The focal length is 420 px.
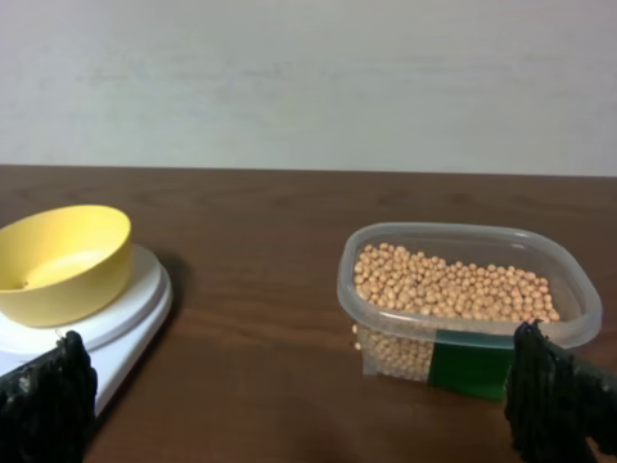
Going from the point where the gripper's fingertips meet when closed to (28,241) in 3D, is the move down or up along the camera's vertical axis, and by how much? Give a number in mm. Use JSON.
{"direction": "up", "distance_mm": 26}

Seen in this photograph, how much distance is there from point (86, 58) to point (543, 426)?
0.68 meters

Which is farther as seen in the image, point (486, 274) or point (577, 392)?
point (486, 274)

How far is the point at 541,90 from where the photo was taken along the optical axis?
20.85 inches

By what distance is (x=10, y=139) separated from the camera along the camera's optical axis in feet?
2.21

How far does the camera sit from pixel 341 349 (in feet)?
1.06

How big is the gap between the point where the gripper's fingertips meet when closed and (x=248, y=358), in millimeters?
239

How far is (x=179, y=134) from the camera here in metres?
0.63

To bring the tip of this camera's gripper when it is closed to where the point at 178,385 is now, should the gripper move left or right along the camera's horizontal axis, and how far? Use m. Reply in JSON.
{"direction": "left", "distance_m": 0.092}

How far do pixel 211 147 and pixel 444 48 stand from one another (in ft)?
1.15

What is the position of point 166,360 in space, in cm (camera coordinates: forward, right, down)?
(32.3, -11.2, 10.1)

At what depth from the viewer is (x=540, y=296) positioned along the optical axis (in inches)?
11.27

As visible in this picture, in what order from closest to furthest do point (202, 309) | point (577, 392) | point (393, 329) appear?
1. point (577, 392)
2. point (393, 329)
3. point (202, 309)

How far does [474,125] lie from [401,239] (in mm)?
310

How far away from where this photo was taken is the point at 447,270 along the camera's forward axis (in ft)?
1.00

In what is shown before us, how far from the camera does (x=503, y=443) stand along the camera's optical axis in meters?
0.25

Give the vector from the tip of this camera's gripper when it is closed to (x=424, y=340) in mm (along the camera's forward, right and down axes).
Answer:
(154, 72, 30)

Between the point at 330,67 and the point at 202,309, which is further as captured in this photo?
the point at 330,67

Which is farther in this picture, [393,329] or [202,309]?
[202,309]

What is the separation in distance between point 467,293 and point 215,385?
7.42 inches

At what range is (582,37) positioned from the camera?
493mm

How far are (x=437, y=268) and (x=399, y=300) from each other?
2.07 inches

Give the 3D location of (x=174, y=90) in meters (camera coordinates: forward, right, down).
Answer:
(0.591, -0.194, -0.203)

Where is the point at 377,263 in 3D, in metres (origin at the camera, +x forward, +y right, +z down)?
(0.307, 0.050, 0.023)

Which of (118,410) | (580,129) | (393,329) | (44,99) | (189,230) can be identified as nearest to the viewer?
(393,329)

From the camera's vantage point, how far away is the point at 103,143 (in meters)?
0.65

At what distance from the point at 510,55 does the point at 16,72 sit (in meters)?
0.70
